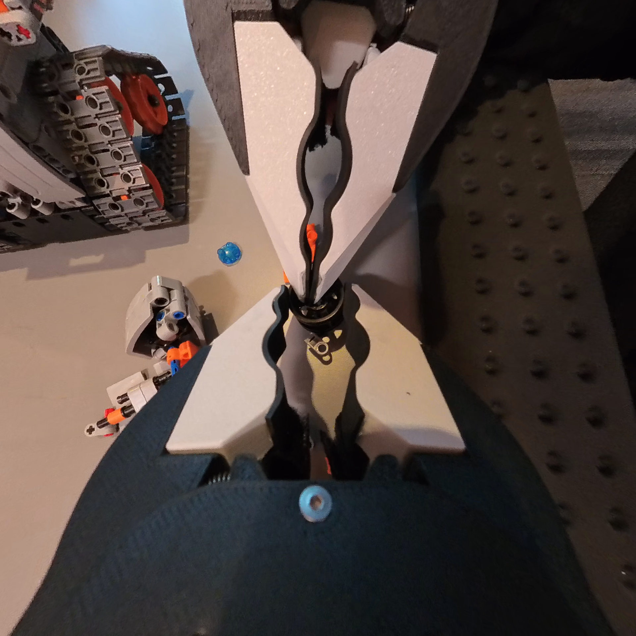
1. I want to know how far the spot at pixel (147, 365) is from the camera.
0.175 m.
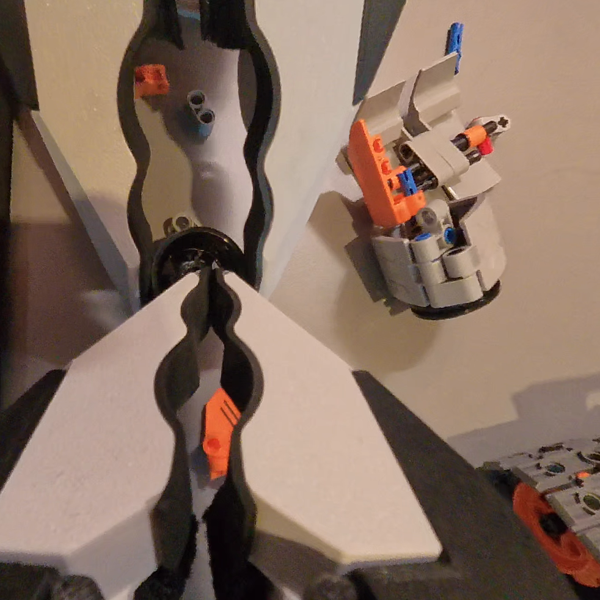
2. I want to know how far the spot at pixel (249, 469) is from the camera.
0.073 m.
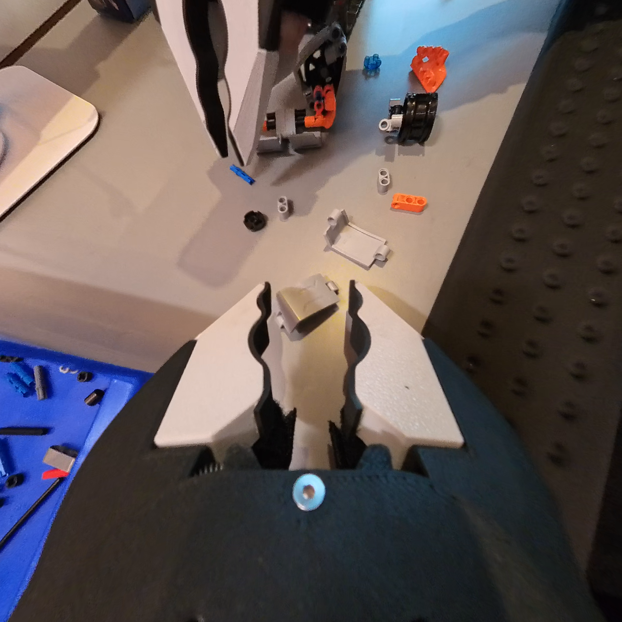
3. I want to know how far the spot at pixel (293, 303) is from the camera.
0.159 m.
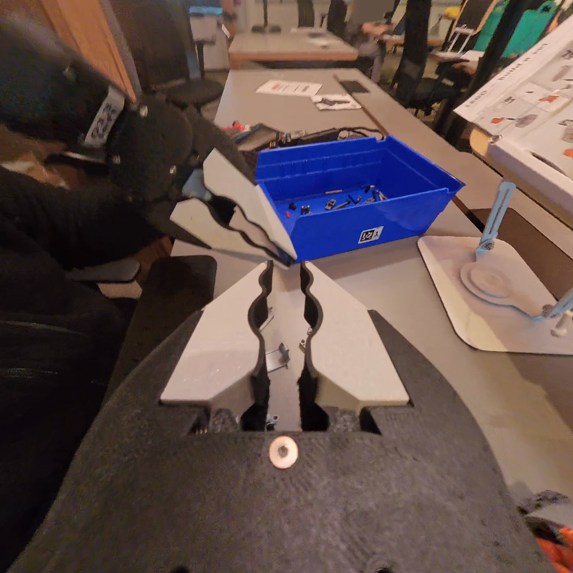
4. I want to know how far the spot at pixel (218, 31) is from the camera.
3.861 m.
